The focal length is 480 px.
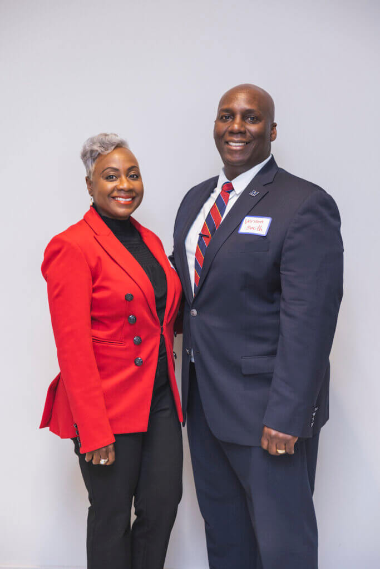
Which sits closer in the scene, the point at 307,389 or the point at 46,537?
the point at 307,389

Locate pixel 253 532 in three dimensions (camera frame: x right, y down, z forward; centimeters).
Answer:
(26, 99, 193)

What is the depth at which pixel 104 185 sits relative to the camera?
5.46ft

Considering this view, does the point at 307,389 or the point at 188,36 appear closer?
the point at 307,389

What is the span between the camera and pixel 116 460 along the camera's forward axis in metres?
1.62

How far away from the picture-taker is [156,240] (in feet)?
6.20

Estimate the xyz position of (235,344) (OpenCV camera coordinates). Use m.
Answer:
(0.15, 0.21, 1.65)

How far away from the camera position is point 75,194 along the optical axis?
2279 millimetres

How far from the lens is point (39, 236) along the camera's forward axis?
2.30m

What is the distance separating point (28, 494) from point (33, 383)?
565mm

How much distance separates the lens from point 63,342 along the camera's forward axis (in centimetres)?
155

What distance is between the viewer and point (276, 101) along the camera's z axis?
217cm

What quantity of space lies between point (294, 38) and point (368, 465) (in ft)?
6.61

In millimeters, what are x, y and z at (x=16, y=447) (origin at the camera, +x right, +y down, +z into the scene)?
(-861, 808, 2387)

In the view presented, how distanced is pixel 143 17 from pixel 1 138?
86 cm

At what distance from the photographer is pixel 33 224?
230 cm

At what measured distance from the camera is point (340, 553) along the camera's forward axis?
2.38 m

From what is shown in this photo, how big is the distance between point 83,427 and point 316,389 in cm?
76

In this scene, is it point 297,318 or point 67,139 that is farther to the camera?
point 67,139

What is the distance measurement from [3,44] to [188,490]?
7.59 feet

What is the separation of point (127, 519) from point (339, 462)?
1159mm
